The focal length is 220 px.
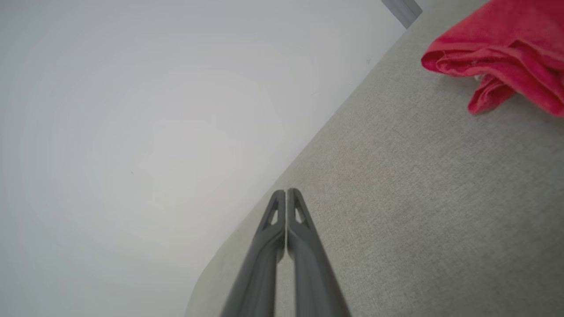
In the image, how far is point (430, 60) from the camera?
0.596 ft

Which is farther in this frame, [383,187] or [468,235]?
[383,187]

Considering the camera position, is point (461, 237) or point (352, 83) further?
point (352, 83)

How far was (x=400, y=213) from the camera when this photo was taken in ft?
0.644

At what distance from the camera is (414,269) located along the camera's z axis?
16.5 cm

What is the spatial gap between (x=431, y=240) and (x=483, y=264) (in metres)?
0.035

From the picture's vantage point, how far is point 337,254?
23.3 centimetres

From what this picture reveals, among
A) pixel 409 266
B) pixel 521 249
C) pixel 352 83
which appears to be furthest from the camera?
pixel 352 83

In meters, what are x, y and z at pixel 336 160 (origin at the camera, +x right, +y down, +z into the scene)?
(0.083, 0.005, 0.324)

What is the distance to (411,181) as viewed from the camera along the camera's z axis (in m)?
0.203

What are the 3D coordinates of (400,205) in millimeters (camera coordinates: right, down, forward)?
(111, 45, 200)

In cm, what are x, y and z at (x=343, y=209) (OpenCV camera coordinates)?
(7.4, 6.3, 25.8)

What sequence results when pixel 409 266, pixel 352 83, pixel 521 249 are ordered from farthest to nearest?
pixel 352 83 > pixel 409 266 > pixel 521 249

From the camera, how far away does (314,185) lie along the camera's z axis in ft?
1.128

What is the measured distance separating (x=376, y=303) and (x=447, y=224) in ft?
0.282

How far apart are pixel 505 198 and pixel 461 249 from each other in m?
0.045

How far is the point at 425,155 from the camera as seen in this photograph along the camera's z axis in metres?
0.204

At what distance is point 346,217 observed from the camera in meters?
0.247

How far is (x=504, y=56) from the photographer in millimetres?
136

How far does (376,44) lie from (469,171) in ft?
1.421

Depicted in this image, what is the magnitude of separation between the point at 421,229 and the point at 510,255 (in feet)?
0.185

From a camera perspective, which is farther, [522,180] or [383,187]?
[383,187]

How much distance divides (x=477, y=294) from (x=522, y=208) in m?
0.062
